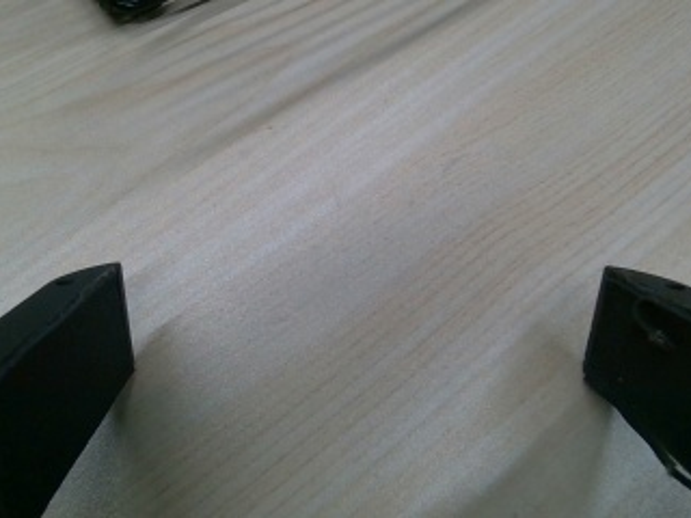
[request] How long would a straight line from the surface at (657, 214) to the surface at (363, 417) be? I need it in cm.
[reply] Just about 8.7 centimeters.
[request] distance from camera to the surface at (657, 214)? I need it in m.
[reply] Depth: 0.118 meters.
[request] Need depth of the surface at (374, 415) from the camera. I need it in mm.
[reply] It's 95 millimeters away.
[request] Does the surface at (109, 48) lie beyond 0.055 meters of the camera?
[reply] Yes.
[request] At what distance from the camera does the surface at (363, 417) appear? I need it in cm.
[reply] About 9.4 centimeters from the camera.
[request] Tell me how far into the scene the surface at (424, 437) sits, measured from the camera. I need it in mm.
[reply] The depth is 93 millimeters.
